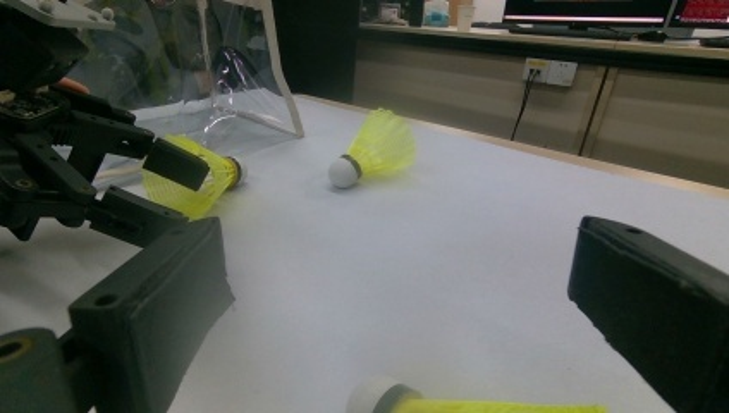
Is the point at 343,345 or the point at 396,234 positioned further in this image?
the point at 396,234

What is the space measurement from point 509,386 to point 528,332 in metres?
0.037

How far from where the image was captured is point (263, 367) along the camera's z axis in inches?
6.55

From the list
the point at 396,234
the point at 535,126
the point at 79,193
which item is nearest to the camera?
the point at 79,193

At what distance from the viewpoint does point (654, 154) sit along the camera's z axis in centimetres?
124.2

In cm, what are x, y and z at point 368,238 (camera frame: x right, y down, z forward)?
(0.3, 2.2, 26.3)

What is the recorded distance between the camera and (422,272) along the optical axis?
0.230m

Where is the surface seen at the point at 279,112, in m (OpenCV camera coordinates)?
(-0.099, -0.110, 0.438)

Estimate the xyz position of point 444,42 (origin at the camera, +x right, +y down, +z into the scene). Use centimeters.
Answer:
(33.1, -67.6, 153.7)

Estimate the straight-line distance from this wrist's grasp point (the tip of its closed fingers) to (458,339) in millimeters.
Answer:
99

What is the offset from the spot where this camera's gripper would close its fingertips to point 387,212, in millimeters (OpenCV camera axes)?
(10, -2, 184)

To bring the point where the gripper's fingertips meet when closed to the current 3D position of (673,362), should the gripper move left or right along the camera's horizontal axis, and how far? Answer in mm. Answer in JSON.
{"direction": "right", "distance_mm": 48}

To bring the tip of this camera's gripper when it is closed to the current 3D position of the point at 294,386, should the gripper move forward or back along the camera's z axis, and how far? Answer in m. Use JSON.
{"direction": "forward", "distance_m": 0.046}

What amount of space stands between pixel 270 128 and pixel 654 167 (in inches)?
53.24

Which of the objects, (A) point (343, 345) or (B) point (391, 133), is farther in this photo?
(B) point (391, 133)

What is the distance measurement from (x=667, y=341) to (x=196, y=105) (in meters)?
0.409

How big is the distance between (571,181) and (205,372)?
0.340 m

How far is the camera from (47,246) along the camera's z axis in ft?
0.799

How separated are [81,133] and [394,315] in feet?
0.691

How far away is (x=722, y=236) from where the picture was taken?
27.4 cm

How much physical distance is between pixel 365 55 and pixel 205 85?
155.7cm

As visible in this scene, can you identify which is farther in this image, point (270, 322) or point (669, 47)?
point (669, 47)

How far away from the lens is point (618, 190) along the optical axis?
1.111 ft

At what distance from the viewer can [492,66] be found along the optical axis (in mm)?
1450

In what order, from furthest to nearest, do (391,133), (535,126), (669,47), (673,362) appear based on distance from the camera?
(535,126) > (669,47) > (391,133) > (673,362)

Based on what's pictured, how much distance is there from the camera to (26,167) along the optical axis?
0.170m

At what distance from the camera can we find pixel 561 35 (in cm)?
134.8
